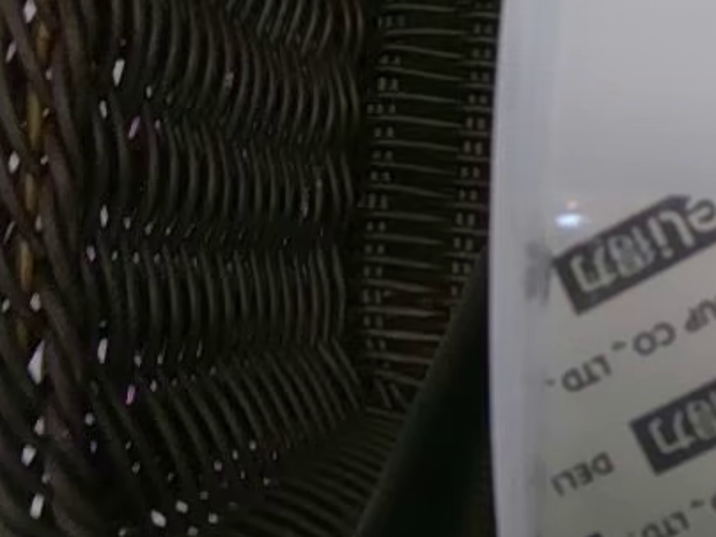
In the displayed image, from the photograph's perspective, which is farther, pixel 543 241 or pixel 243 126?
pixel 243 126

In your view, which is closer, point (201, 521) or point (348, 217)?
point (201, 521)

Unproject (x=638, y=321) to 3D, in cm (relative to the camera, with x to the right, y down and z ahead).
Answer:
(1.7, 0.3, 6.8)

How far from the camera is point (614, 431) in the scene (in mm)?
69

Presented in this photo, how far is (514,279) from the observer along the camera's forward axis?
0.070 m

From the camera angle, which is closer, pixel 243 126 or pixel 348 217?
pixel 243 126

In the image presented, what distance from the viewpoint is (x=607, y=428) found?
0.069m

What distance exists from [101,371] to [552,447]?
0.143m

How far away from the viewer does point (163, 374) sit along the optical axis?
0.219 m

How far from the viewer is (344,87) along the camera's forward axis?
0.276m

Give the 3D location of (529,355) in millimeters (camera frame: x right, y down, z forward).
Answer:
(11, 5, 70)

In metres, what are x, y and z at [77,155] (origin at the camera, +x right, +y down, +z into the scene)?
(-0.043, -0.018, 0.198)

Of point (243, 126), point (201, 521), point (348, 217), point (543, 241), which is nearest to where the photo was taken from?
point (543, 241)

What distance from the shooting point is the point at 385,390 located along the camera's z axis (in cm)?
27.3

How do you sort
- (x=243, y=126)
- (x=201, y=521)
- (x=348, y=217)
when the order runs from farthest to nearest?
(x=348, y=217)
(x=243, y=126)
(x=201, y=521)

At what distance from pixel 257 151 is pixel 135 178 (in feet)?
0.128

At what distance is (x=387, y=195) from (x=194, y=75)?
68 millimetres

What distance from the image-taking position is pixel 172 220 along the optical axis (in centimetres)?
22.2

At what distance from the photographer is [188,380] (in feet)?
0.736

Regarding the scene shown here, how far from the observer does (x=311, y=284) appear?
26.5cm

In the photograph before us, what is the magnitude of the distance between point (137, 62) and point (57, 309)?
0.151 feet
